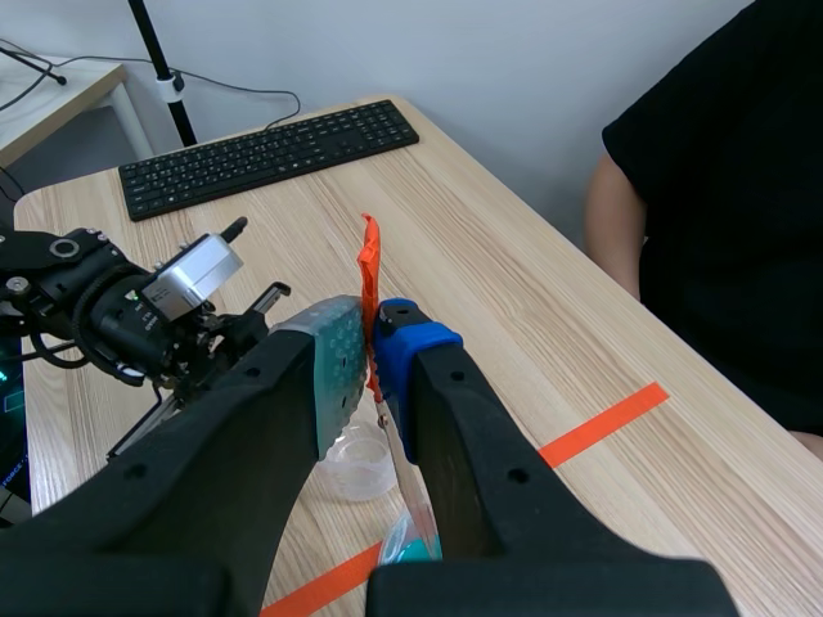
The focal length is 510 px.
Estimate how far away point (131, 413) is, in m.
0.471
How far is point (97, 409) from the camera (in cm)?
47.4
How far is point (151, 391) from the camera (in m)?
0.487
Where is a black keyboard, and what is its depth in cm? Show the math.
Location: (270, 153)
Endpoints: (124, 195), (406, 119)
Apparent size = √((406 - 124)² + (195 - 119)²) = 292 px
Real size ≈ 41.7 cm
Distance = focal length · real size / apparent size = 510 · 41.7 / 292 = 72.8 cm
